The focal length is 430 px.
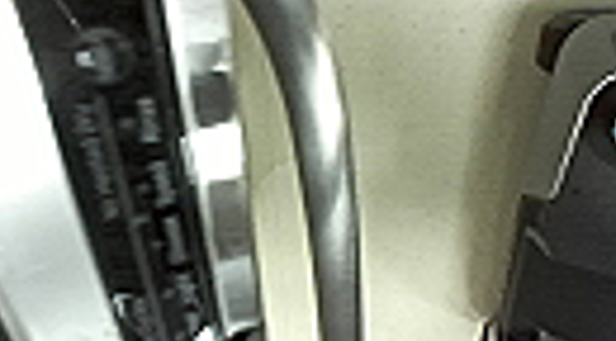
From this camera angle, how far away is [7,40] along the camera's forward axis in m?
0.143

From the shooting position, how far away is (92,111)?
162 millimetres

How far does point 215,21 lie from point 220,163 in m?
0.059

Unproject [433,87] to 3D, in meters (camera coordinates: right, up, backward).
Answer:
(0.208, 0.138, -0.693)

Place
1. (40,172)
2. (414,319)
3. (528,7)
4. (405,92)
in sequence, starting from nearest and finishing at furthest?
(40,172) < (528,7) < (405,92) < (414,319)

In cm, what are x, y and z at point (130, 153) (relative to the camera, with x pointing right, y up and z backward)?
(-6.9, 0.7, -17.3)

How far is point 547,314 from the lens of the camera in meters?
0.548

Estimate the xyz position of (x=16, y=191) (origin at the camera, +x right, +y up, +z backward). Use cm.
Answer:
(-10.4, -0.8, -16.1)

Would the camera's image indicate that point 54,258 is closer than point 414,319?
Yes

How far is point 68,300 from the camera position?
0.607 ft

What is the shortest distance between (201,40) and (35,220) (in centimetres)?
9.2

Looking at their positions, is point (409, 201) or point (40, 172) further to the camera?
point (409, 201)

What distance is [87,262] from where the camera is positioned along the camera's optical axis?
181mm

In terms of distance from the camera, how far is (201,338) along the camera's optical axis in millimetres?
221

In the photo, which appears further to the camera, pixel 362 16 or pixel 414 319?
pixel 414 319

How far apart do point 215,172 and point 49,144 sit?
0.061m

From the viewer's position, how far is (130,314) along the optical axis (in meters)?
0.197

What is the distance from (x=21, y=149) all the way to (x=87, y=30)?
0.048 meters

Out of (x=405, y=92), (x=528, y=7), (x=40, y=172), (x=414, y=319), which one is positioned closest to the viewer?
(x=40, y=172)

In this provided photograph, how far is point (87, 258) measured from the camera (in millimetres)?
180

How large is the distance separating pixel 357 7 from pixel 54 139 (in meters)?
0.609

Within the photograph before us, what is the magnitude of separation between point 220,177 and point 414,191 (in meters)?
0.663

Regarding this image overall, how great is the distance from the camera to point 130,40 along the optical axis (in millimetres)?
157
